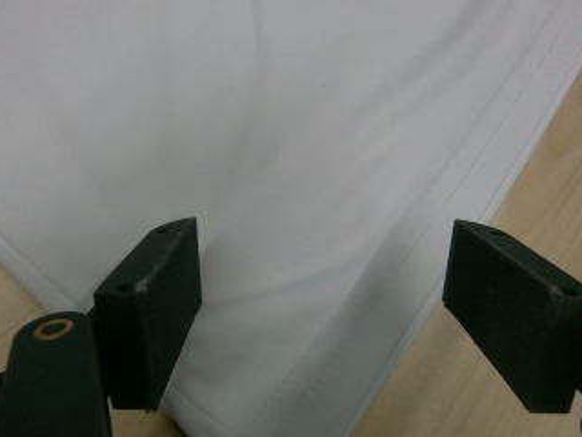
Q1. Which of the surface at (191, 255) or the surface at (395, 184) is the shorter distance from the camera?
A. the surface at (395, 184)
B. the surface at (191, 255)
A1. B. the surface at (191, 255)

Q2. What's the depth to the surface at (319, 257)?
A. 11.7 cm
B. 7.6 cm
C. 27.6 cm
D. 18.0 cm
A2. A. 11.7 cm

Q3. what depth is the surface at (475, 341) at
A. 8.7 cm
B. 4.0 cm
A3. A. 8.7 cm

